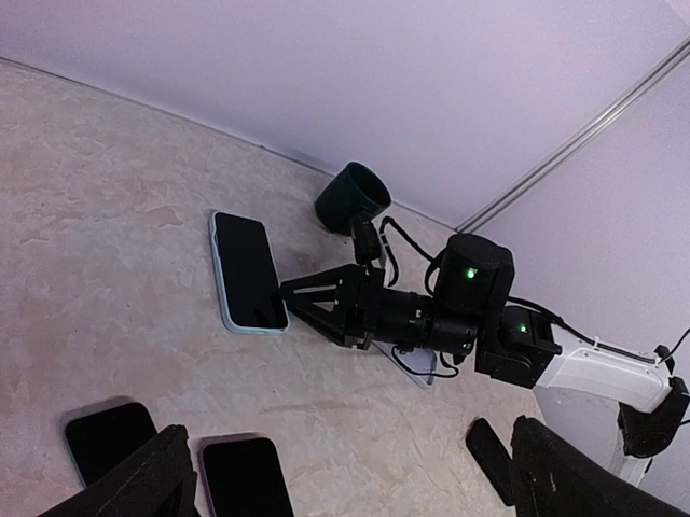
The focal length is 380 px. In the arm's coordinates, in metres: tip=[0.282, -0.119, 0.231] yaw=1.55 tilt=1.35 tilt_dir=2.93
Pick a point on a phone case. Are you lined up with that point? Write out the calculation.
Phone case: at (231, 325)
Going straight down, the gripper lands at: (150, 505)
Gap right in the picture ≈ 0.033 m
Gap up in the picture ≈ 0.183 m
Picture right, in the arm's axes = (cos(yaw), sin(yaw)) = (cos(1.55), sin(1.55)) = (0.021, 1.000)
Picture up, in the arm's axes = (-sin(yaw), cos(yaw)) = (-1.000, 0.021)
Move = gap right × picture right + gap up × picture up = 0.033 × (0.021, 1.000) + 0.183 × (-1.000, 0.021) = (-0.182, 0.037) m
Goal = tip + move = (0.282, -0.119) + (-0.182, 0.037) = (0.100, -0.082) m
Distance to move = √((-0.182)² + 0.037²) = 0.186 m
Lined up (within 0.02 m)? 0.186 ≥ 0.02, so no
